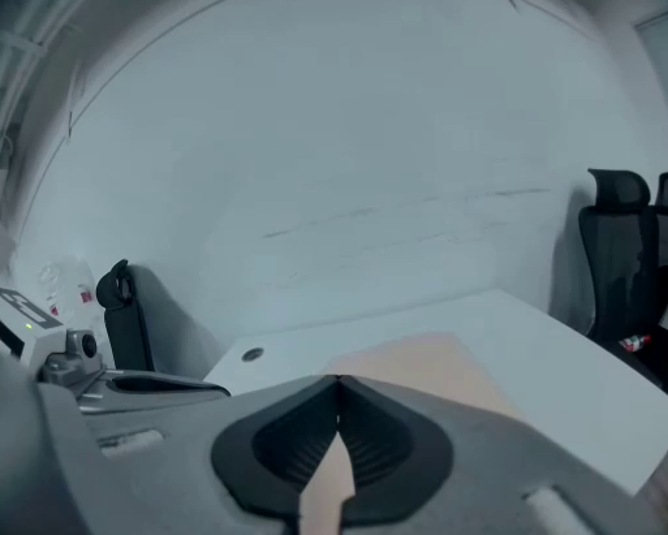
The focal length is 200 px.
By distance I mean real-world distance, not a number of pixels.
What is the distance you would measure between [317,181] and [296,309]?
38.6cm

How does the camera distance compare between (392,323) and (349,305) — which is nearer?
(392,323)

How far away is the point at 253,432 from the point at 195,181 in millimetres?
716

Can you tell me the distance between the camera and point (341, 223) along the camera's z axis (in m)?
0.544

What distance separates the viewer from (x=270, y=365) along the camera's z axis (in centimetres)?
45.6

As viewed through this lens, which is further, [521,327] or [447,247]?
[447,247]

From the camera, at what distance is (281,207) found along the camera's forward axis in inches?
21.37

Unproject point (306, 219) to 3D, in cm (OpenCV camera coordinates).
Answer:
(-7.8, -13.7, 54.7)

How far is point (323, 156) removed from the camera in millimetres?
506

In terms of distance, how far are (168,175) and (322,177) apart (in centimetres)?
53.7

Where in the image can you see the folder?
(443, 362)

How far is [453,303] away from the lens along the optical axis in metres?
0.533

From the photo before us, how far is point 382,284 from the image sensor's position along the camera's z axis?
57.5 cm

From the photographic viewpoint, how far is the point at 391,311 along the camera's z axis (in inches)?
23.10

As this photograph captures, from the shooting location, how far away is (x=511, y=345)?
0.314 metres

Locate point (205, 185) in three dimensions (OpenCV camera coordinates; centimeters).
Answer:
(-40.4, -25.9, 53.5)

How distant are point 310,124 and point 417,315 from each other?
626 mm

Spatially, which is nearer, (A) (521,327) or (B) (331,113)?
(A) (521,327)
